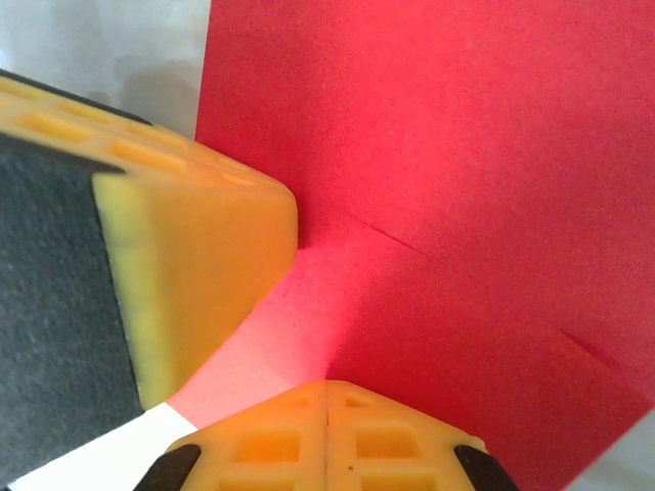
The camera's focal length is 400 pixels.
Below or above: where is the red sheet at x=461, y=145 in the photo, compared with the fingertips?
above

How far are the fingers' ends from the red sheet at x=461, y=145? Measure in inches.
approx. 2.5 inches

